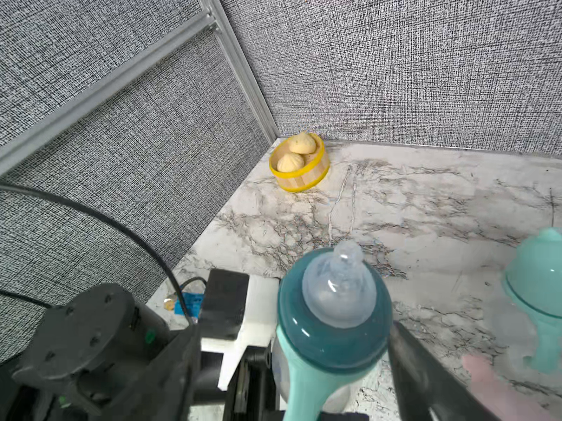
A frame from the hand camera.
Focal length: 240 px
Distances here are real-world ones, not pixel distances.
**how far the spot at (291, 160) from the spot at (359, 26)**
approx. 31.9 centimeters

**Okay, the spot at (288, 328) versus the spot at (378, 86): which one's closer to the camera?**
the spot at (288, 328)

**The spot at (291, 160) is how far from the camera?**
approx. 64.3 centimeters

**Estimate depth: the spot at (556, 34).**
approx. 32.8 centimeters

